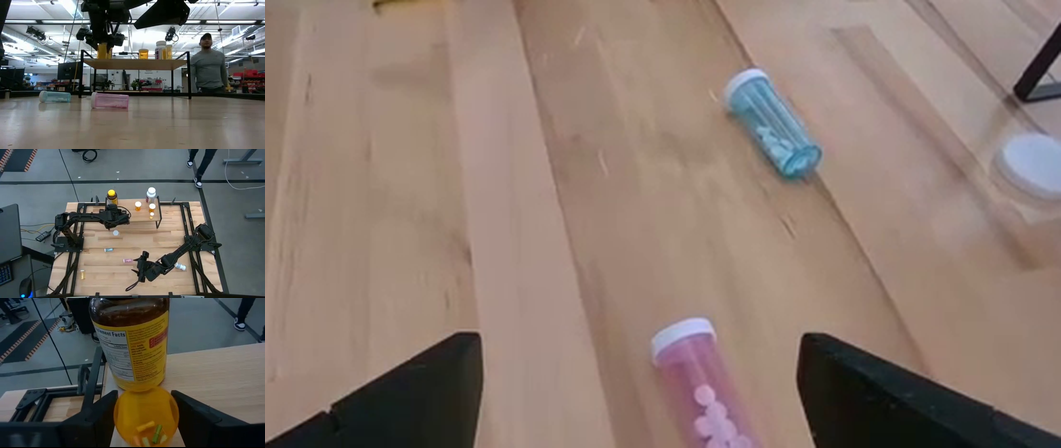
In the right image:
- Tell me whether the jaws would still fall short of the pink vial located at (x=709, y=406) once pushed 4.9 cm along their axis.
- yes
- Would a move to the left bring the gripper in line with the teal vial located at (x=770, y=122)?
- no
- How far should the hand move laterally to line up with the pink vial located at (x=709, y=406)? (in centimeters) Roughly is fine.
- That's 4 cm to the right.
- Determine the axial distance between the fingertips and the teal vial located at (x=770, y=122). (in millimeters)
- The teal vial located at (x=770, y=122): 239 mm.
